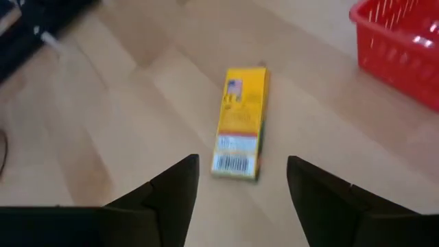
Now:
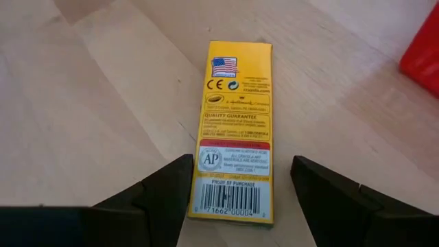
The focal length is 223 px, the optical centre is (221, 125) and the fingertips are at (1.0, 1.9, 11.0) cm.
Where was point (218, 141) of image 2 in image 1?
[228, 132]
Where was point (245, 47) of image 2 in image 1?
[248, 73]
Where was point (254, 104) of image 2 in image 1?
[250, 110]
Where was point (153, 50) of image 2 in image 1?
[193, 79]
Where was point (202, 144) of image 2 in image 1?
[219, 134]
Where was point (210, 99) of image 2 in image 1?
[225, 108]
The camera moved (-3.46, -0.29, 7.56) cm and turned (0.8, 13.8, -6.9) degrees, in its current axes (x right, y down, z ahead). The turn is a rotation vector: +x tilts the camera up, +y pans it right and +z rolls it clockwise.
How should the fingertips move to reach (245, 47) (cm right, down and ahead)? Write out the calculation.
Same point in image 1: (248, 73)
Lens distortion: small
Corrected for the turn = (248, 73) rotated by (-0.8, -13.8, 6.9) degrees = (200, 77)
Shift in x = 200 − 245 = -45 px
Pixels from centre = 200 − 221 = -21 px
Depth = (focal length × move right − pixels from centre × move ahead) / shift = (223 × (-3.46) − (-21) × 7.56) / (-45) = (-771.58 − (-158.76)) / (-45) = -612.82 / (-45) = 13.6 cm
Right of the camera = (x − centre x) × depth / focal length = (245 − 221) × 13.6 / 223 = 1.5 cm
Down from the camera = (y − centre y) × depth / focal length = (47 − 125) × 13.6 / 223 = -4.8 cm
Offset = (right, down, depth) − fingertips = (1.5, -4.8, 13.6) − (1.0, 1.9, 11.0) = (0.5, -6.7, 2.6) cm
If I closed now, would that point be between the fingertips? no
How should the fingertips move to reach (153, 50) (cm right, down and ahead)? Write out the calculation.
Same point in image 1: (193, 79)
Lens distortion: small
Corrected for the turn = (193, 79) rotated by (-0.8, -13.8, 6.9) degrees = (142, 73)
Shift in y = 73 − 50 = 23 px
Pixels from centre = 73 − 125 = -52 px
Depth = (focal length × move down − pixels from centre × move ahead) / shift = (223 × (-0.29) − (-52) × 7.56) / 23 = (-64.67 − (-393.12)) / 23 = 328.45 / 23 = 14.3 cm
Right of the camera = (x − centre x) × depth / focal length = (153 − 221) × 14.3 / 223 = -4.4 cm
Down from the camera = (y − centre y) × depth / focal length = (50 − 125) × 14.3 / 223 = -4.8 cm
Offset = (right, down, depth) − fingertips = (-4.4, -4.8, 14.3) − (1.0, 1.9, 11.0) = (-5.4, -6.7, 3.3) cm
If I closed now, would that point be between the fingertips? no
